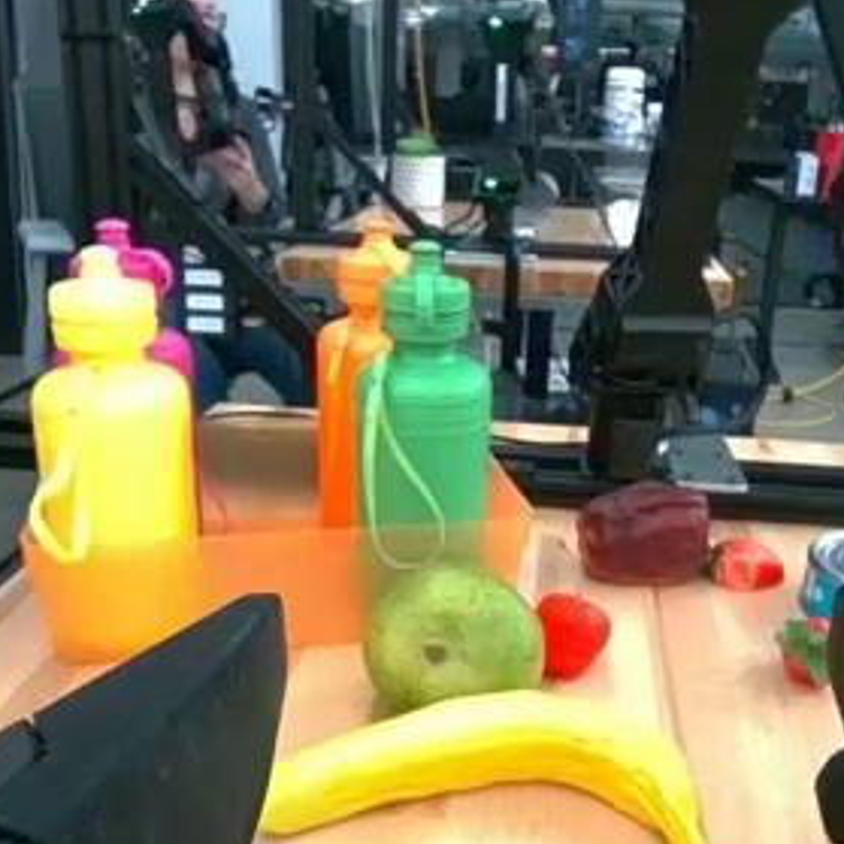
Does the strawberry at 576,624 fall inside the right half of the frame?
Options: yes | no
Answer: yes
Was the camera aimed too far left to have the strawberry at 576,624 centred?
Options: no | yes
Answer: yes
